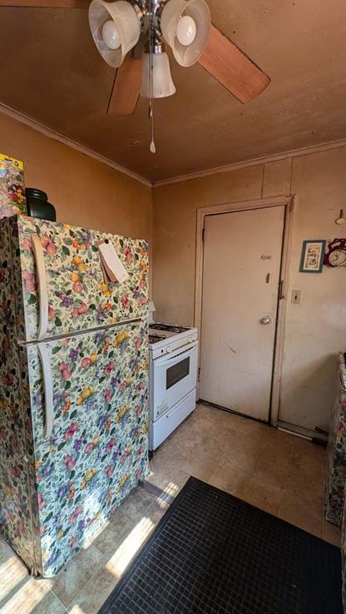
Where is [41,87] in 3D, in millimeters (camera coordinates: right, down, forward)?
(-722, -1198, 1374)

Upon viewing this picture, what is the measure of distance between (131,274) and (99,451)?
3.19 ft

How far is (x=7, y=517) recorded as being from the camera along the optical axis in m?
1.25

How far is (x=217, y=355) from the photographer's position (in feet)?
8.45

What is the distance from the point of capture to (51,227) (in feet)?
3.21

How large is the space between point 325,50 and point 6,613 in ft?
9.39

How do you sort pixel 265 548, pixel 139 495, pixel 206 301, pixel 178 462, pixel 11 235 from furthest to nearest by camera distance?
pixel 206 301 → pixel 178 462 → pixel 139 495 → pixel 265 548 → pixel 11 235

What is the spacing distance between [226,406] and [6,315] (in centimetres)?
225

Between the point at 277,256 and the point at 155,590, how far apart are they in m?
2.29

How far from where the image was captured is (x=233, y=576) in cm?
116

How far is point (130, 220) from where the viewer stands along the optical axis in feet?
8.34

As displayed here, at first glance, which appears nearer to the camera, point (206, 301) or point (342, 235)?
point (342, 235)

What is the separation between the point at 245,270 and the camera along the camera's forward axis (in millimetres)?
2349

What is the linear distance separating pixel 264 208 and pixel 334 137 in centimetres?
65

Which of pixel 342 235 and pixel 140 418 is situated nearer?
pixel 140 418

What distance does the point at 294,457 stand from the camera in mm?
1952

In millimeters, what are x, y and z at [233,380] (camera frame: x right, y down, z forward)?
(618, 757, 2509)

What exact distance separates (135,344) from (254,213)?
5.42ft

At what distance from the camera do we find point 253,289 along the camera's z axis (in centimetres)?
232

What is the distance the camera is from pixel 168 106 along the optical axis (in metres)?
1.52

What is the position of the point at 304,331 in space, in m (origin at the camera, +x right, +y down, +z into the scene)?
(1.14, 0.21, 2.12)

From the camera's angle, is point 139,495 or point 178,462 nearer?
point 139,495

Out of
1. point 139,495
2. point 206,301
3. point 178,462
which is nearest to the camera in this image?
point 139,495
